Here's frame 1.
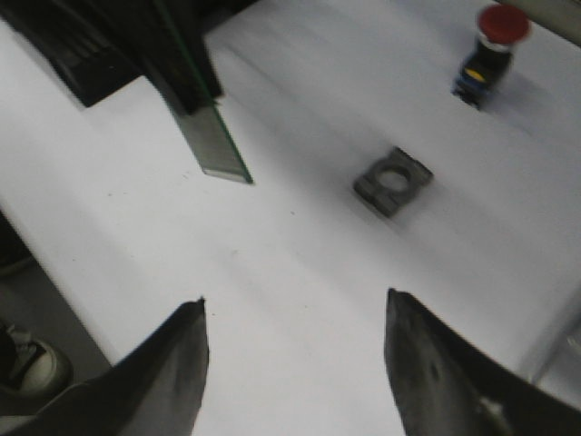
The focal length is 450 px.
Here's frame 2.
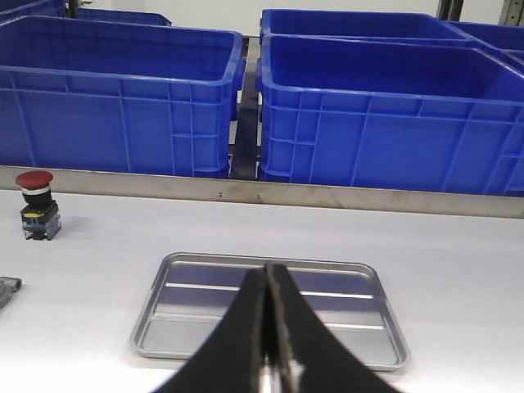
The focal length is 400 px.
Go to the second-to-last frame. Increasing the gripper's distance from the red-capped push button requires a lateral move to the left.
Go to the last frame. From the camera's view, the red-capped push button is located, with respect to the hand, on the left.
